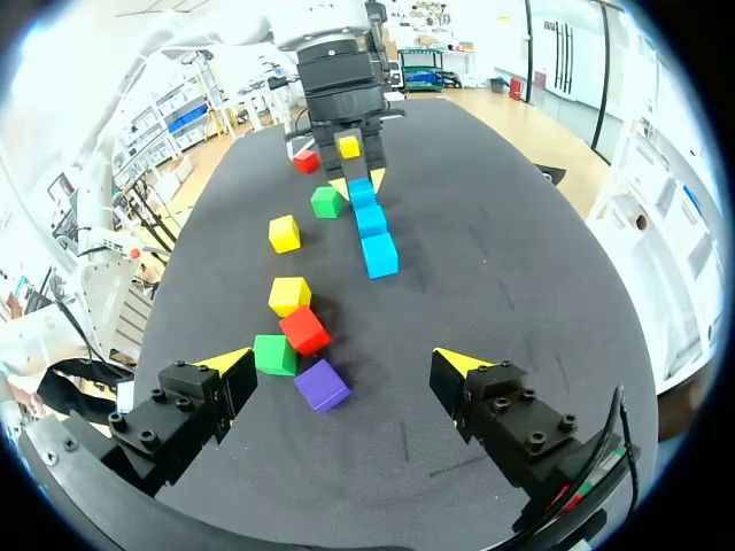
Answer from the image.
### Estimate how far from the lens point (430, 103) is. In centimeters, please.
55.2 cm.

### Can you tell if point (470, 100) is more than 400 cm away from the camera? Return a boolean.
False

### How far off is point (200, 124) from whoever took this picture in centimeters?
319.2 cm.

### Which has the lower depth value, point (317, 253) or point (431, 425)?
Point (431, 425).

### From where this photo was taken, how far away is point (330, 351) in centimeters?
20.9 cm.

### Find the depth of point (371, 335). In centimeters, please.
21.2 cm.

